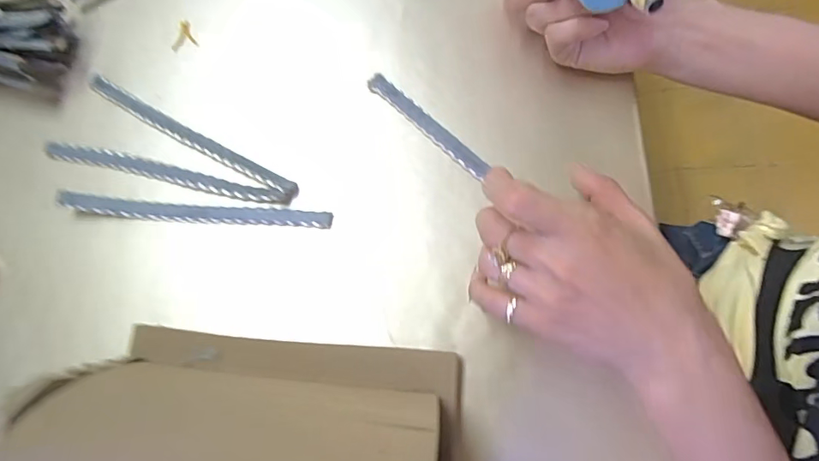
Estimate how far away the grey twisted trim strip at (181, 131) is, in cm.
35.8
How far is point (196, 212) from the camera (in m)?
0.338
